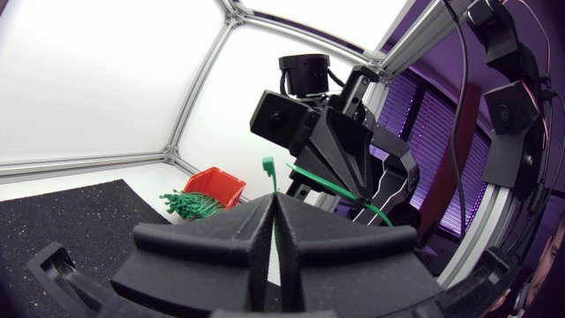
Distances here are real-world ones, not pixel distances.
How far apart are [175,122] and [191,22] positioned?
17.97 inches

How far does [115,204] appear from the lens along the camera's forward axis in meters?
0.381

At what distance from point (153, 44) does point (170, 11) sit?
0.133 metres

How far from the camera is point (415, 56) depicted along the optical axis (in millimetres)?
471

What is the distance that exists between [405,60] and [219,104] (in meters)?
0.768

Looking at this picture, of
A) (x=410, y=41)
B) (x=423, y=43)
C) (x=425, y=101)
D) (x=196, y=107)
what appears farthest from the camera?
(x=425, y=101)

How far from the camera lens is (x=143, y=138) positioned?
2.278 feet

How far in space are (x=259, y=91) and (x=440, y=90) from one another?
263.8 centimetres

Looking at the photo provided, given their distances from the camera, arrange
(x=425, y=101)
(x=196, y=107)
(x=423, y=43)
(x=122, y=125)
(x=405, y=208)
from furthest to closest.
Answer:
1. (x=425, y=101)
2. (x=405, y=208)
3. (x=196, y=107)
4. (x=122, y=125)
5. (x=423, y=43)

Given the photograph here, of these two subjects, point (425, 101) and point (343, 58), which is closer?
point (343, 58)

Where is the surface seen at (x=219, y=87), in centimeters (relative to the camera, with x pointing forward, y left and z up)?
(85.1, 24.6, 25.6)

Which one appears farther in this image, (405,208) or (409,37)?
(405,208)

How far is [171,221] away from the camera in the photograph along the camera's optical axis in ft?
1.550

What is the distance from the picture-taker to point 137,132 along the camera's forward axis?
2.123 feet

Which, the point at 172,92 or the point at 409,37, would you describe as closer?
the point at 409,37

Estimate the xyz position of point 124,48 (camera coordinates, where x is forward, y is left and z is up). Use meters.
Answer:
(0.423, 0.450, 0.287)

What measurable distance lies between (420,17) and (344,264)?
0.573m

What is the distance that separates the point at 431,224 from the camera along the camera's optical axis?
1.361 meters

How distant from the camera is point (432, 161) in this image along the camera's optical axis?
7.086 feet

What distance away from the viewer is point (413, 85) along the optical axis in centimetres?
223.5

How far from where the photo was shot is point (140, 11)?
402 mm

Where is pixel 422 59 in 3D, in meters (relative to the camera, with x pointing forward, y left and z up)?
(1.862, -1.884, 1.071)

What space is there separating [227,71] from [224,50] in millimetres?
109
